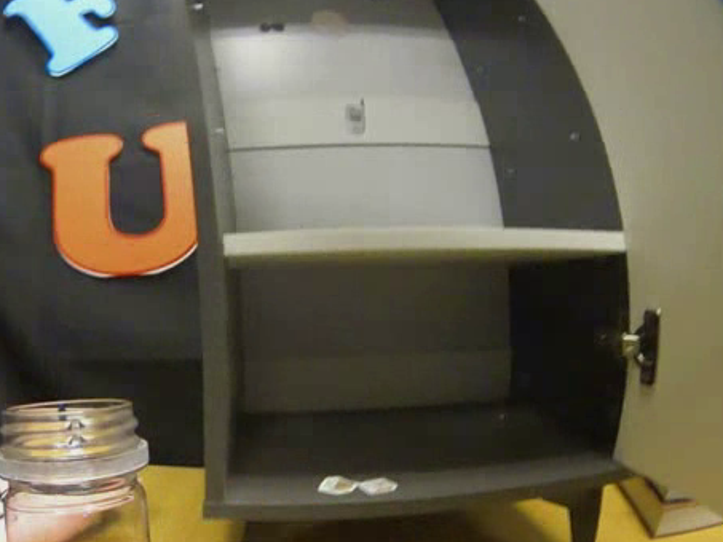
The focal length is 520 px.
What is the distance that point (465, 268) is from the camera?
60.4 cm

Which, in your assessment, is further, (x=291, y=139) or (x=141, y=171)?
(x=141, y=171)

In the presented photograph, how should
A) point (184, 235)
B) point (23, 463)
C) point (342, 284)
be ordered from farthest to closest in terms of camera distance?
point (184, 235), point (342, 284), point (23, 463)

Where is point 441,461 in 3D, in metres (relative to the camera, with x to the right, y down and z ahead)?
(0.082, 0.173, 0.413)

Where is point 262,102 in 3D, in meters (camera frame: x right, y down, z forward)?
(-0.101, -0.231, 0.589)

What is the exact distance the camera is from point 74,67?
77.7 centimetres

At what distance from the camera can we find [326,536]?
0.499m

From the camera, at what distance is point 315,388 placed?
0.560 meters

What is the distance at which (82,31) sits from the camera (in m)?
0.791

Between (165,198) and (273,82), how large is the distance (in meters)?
0.283

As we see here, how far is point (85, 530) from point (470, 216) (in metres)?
0.588

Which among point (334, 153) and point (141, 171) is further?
point (141, 171)

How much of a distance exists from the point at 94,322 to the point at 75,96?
473mm

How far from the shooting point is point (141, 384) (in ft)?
2.271

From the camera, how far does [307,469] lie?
38.4 centimetres

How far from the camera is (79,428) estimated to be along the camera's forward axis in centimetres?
9.2

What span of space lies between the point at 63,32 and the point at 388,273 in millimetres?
801

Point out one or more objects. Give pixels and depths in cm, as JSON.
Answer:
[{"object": "dark cabinet", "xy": [412, 238], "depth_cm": 33.4}, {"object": "small white scrap", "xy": [345, 485], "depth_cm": 35.5}]
